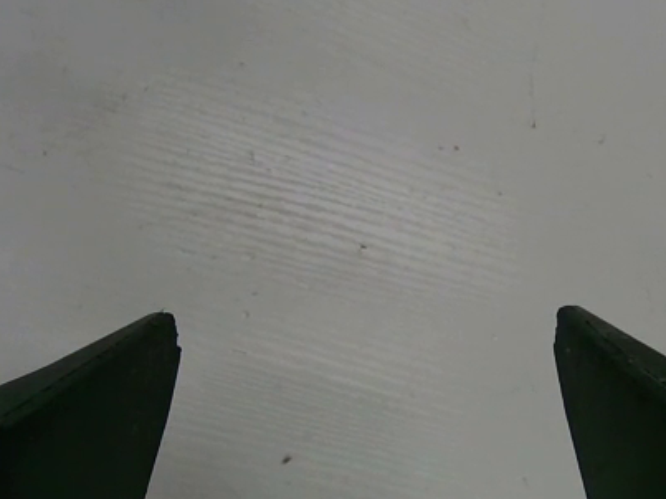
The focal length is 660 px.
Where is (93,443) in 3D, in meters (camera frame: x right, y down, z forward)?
(-0.039, 0.032, 0.112)

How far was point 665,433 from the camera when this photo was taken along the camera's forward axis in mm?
85

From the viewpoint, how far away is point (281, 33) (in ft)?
0.864

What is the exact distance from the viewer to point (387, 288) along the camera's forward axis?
265 millimetres

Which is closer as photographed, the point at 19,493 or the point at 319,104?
the point at 19,493

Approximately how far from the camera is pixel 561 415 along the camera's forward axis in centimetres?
28.0

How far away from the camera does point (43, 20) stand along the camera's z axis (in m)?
0.241

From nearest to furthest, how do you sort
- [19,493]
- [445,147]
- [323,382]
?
1. [19,493]
2. [323,382]
3. [445,147]

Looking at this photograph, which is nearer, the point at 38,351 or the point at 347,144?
the point at 38,351

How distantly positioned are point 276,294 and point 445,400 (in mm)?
82

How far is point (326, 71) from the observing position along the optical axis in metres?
0.267

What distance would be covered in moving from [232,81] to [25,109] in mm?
73

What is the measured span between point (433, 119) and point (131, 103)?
0.121 metres

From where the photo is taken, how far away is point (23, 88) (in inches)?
9.36

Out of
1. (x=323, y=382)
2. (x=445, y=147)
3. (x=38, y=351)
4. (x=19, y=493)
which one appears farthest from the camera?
(x=445, y=147)

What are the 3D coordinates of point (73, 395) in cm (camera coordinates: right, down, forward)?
(-4.0, 2.3, 10.5)

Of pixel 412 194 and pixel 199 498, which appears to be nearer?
pixel 199 498

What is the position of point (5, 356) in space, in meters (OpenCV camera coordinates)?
(-0.110, 0.036, 0.229)

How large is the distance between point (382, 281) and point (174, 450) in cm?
10.0

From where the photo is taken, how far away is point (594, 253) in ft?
0.957

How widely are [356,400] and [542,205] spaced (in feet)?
0.392

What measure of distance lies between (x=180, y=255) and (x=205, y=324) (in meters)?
0.027

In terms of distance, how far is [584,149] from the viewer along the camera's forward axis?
295 millimetres
